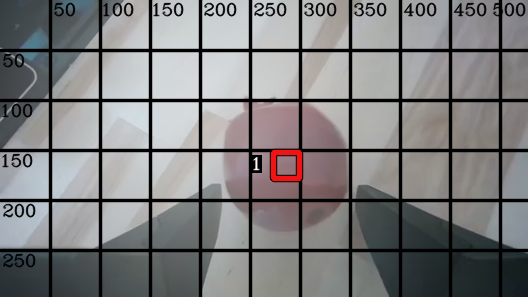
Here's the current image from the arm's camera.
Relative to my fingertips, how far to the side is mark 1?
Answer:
The TCP must translate sideways to align with mark 1, by 0.003 m left.
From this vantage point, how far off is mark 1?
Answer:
Measured from the camera, mark 1 is 0.088 m away.
